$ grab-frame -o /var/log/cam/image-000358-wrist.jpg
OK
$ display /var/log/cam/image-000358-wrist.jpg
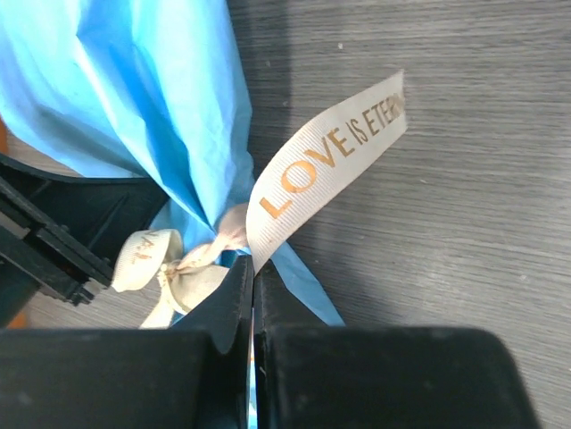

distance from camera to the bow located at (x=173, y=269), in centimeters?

21.6 centimeters

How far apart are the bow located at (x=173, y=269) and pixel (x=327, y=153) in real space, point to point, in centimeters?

12.6 centimeters

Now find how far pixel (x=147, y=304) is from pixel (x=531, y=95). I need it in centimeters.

29.2 centimeters

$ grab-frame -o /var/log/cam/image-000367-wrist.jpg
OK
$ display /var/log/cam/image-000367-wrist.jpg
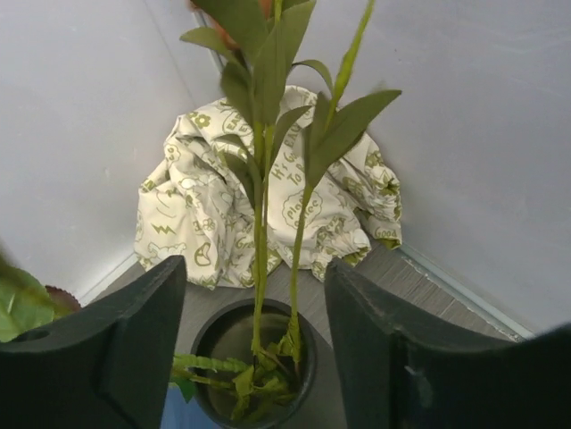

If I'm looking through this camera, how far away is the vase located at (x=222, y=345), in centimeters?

21.7 centimeters

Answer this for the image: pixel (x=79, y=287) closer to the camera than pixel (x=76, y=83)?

no

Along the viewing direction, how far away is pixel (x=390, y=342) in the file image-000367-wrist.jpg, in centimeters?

7.5 centimeters

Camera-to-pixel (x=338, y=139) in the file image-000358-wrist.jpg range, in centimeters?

13.3 centimeters

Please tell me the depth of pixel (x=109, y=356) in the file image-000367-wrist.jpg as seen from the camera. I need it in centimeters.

7.2 centimeters

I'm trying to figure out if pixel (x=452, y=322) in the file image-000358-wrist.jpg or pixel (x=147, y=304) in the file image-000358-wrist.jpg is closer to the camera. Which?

pixel (x=452, y=322) in the file image-000358-wrist.jpg

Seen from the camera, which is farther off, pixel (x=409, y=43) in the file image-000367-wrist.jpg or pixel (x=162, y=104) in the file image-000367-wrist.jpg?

pixel (x=162, y=104) in the file image-000367-wrist.jpg

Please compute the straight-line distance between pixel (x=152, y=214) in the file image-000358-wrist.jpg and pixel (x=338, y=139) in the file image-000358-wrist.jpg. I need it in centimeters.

15.5 centimeters

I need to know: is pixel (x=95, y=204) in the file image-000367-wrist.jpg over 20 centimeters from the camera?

yes

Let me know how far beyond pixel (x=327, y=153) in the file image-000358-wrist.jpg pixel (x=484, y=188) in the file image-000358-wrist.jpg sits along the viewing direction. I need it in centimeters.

6.0 centimeters

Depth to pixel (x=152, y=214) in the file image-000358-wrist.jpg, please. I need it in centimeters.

24.5 centimeters

